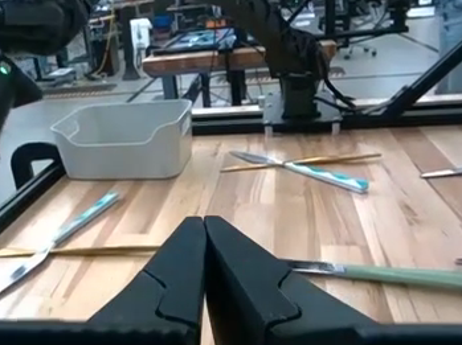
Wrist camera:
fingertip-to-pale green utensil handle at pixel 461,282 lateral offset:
Right: 21.5 cm
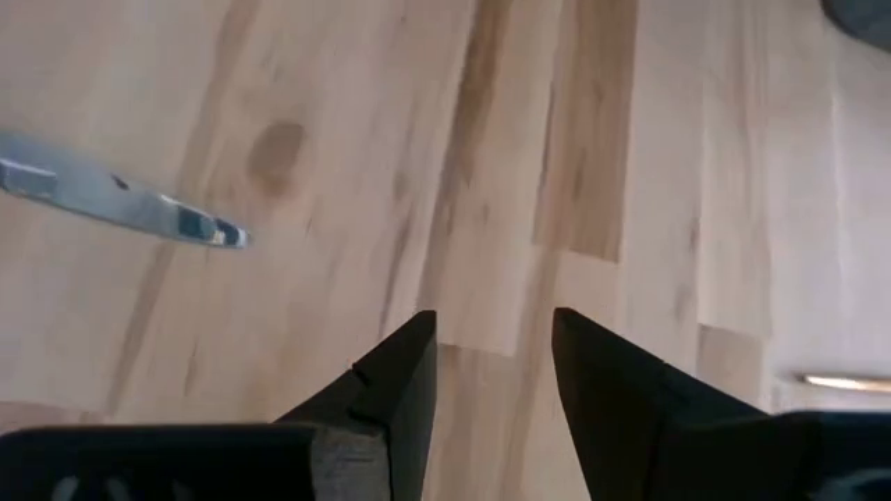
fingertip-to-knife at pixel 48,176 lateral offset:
Left: 15.1 cm
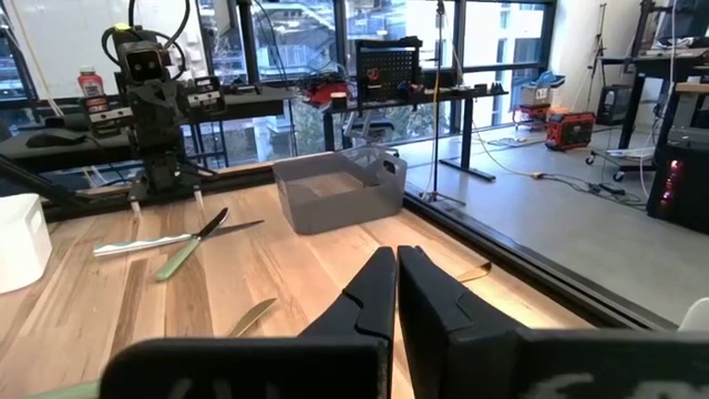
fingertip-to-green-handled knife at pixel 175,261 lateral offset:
Left: 25.7 cm
